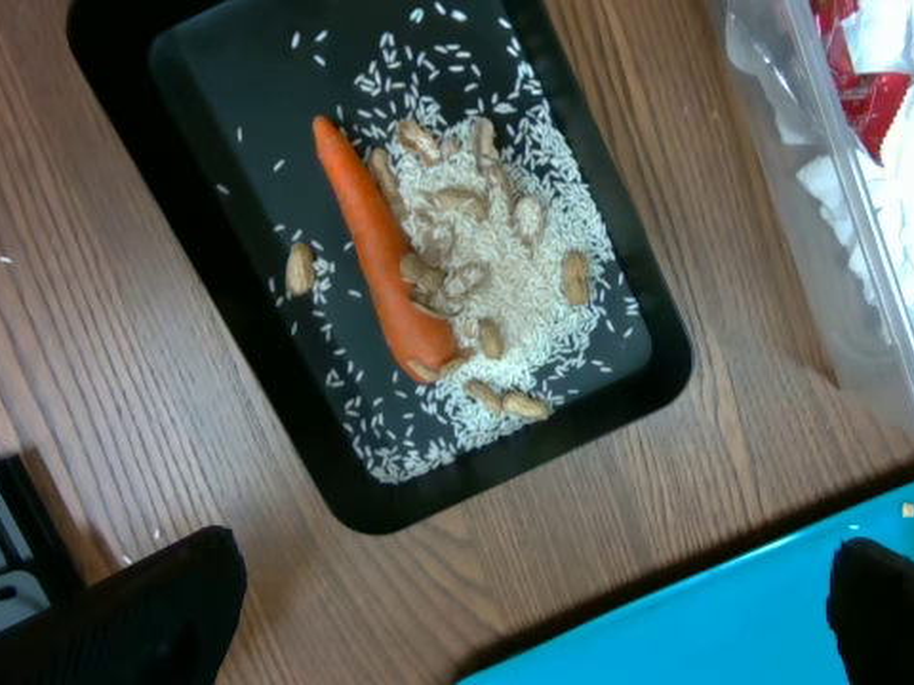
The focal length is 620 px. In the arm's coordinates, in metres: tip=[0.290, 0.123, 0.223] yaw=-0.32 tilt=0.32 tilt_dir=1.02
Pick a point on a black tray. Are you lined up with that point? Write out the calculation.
Black tray: at (115, 29)
Spot straight below the gripper: (504, 347)
Gap right in the image: about -0.183 m
Gap up in the image: about 0.150 m
Image right, in the arm's axes = (cos(yaw), sin(yaw)) = (cos(-0.32), sin(-0.32)) = (0.949, -0.315)
Image up, in the arm's axes = (-sin(yaw), cos(yaw)) = (0.315, 0.949)
Move = gap right * image right + gap up * image up = -0.183 * (0.949, -0.315) + 0.150 * (0.315, 0.949) = (-0.126, 0.200) m
Target = tip + move = (0.290, 0.123) + (-0.126, 0.200) = (0.164, 0.323) m
Length of the move = sqrt((-0.126)^2 + 0.200^2) = 0.236 m
Lined up (within 0.02 m)? 0.236 >= 0.02, so no
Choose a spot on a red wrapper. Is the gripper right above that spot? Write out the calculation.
Red wrapper: at (873, 92)
Spot straight below the gripper: (504, 347)
Gap right in the image: about 0.155 m
Gap up in the image: about 0.119 m
Image right, in the arm's axes = (cos(yaw), sin(yaw)) = (cos(-0.32), sin(-0.32)) = (0.949, -0.315)
Image up, in the arm's axes = (-sin(yaw), cos(yaw)) = (0.315, 0.949)
Move = gap right * image right + gap up * image up = 0.155 * (0.949, -0.315) + 0.119 * (0.315, 0.949) = (0.185, 0.064) m
Target = tip + move = (0.290, 0.123) + (0.185, 0.064) = (0.475, 0.187) m
Length of the move = sqrt(0.185^2 + 0.064^2) = 0.196 m
Lined up (within 0.02 m)? 0.196 >= 0.02, so no
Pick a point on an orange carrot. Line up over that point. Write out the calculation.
Orange carrot: at (419, 339)
Spot straight below the gripper: (504, 347)
Gap right in the image: about -0.042 m
Gap up in the image: about 0.006 m
Image right, in the arm's axes = (cos(yaw), sin(yaw)) = (cos(-0.32), sin(-0.32)) = (0.949, -0.315)
Image up, in the arm's axes = (-sin(yaw), cos(yaw)) = (0.315, 0.949)
Move = gap right * image right + gap up * image up = -0.042 * (0.949, -0.315) + 0.006 * (0.315, 0.949) = (-0.038, 0.019) m
Target = tip + move = (0.290, 0.123) + (-0.038, 0.019) = (0.252, 0.142) m
Length of the move = sqrt((-0.038)^2 + 0.019^2) = 0.042 m
Lined up before the move (within 0.02 m)? 0.042 >= 0.02, so no
